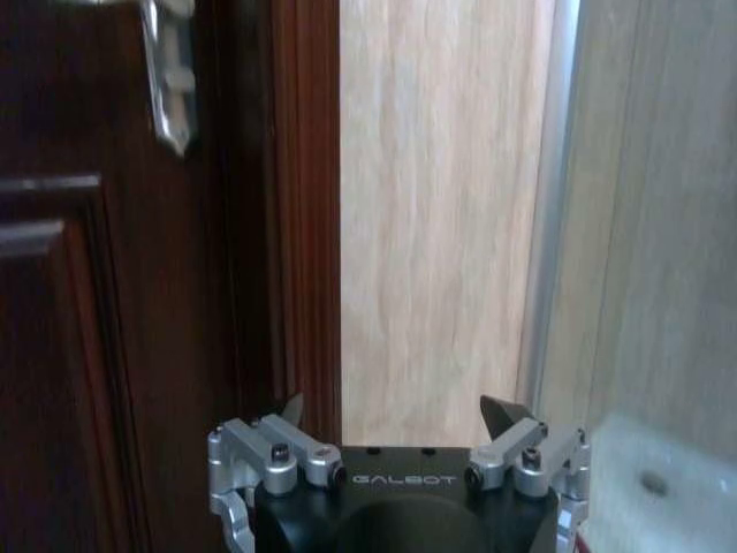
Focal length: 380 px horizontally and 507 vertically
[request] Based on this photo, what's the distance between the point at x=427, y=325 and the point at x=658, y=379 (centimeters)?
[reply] roughly 42.3 centimeters
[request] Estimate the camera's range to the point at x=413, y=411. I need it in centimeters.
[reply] roughly 56.8 centimeters
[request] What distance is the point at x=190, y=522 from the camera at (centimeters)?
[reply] roughly 47.5 centimeters
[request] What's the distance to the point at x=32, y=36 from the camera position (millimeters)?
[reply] roughly 310 millimeters
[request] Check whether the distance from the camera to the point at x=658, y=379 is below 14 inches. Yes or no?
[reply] no
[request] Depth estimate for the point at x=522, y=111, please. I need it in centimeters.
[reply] roughly 61.9 centimeters
